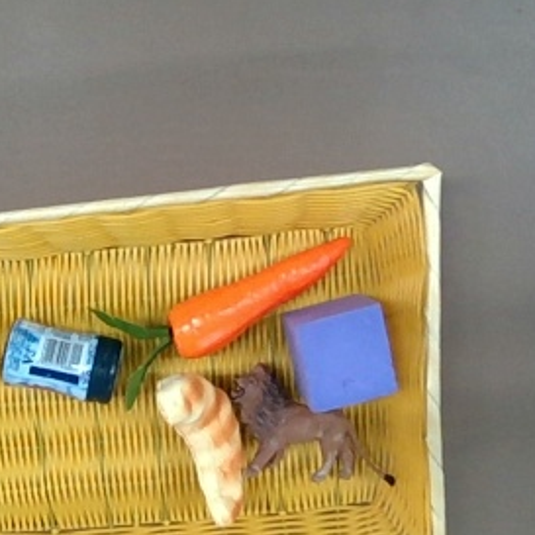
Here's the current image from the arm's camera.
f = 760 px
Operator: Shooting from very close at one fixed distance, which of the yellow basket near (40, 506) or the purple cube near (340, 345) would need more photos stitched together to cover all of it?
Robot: the yellow basket
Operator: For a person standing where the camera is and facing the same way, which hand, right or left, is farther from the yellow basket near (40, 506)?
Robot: right
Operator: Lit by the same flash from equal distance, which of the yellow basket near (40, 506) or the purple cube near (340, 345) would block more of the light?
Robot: the yellow basket
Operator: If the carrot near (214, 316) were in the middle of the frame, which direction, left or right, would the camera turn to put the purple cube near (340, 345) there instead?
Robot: right
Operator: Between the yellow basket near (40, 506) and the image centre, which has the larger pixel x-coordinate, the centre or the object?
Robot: the centre
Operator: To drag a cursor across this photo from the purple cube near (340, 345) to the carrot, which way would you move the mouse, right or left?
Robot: left
